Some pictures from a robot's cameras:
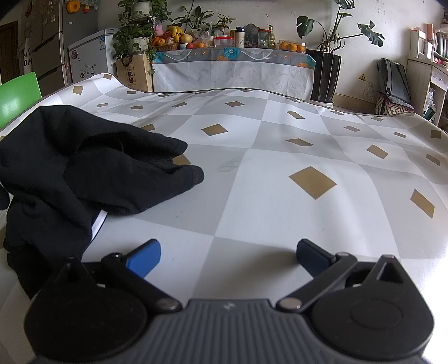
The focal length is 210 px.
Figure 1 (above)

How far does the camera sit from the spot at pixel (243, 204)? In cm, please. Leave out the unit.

19.4

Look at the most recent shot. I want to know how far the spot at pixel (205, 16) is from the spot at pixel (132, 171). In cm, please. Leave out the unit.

187.8

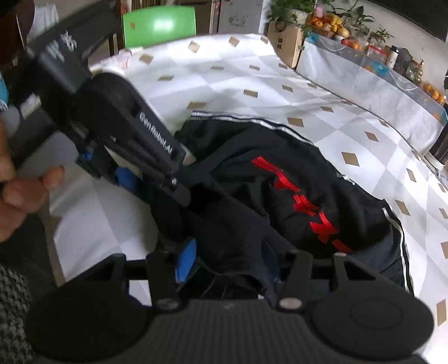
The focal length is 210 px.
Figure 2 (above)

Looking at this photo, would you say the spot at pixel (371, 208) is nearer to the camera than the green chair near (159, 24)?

yes

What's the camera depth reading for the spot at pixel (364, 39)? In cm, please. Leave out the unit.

101.4

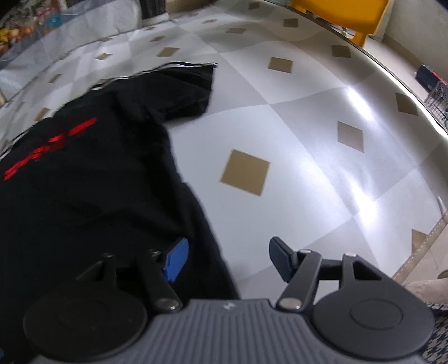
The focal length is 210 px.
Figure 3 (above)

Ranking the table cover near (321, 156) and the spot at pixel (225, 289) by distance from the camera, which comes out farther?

table cover near (321, 156)

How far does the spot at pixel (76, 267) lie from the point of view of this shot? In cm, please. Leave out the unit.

15.8

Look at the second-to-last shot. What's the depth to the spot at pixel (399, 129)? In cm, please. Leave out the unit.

107.4

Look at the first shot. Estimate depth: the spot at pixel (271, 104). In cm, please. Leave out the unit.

56.8

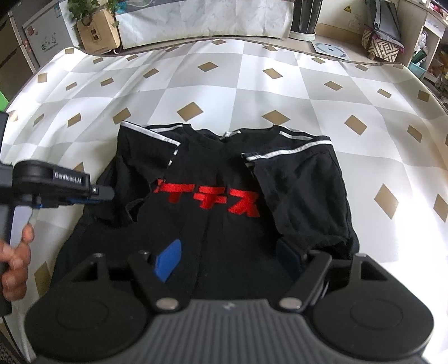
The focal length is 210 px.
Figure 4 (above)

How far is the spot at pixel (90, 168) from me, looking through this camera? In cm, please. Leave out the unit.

30.1

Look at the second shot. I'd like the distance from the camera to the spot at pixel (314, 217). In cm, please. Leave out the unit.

26.0

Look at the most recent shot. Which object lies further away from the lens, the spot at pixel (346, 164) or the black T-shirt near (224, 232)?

spot at pixel (346, 164)

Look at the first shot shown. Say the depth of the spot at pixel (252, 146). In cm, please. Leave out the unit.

34.0

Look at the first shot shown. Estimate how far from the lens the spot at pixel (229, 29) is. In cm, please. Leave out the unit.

134.0

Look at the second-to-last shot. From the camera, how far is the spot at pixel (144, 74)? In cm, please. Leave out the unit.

30.1

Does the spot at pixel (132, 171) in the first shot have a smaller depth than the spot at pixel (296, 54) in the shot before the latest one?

yes

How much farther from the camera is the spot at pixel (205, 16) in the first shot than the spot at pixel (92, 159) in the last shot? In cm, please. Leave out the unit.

97.8

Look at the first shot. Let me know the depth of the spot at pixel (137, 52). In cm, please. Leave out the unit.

124.0

